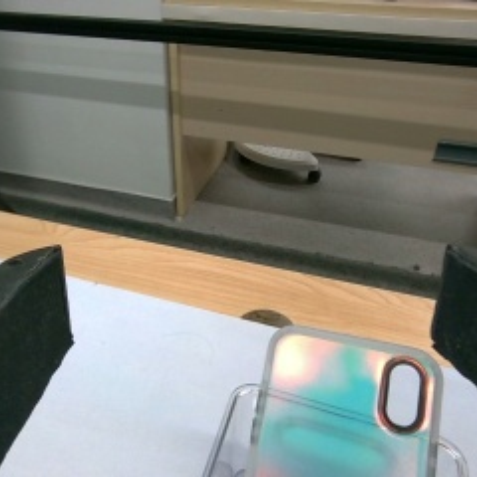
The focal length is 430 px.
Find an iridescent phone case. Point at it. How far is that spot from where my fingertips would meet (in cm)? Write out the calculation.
Where the fingertips would meet: pixel (247, 263), depth ≈ 11.2 cm
Iridescent phone case: pixel (344, 418), depth ≈ 18.9 cm
Ahead = object depth - fingertip depth = 18.9 - 11.2 = 7.7 cm
Right of the fingertips ≈ 4.9 cm
Down from the fingertips ≈ 7.3 cm
Total distance = √(ahead² + right² + down²) = √(7.7² + 4.9² + 7.3²) = 11.7 cm
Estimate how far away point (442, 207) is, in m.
1.725
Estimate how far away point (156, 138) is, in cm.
147.5
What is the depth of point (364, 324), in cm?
35.7
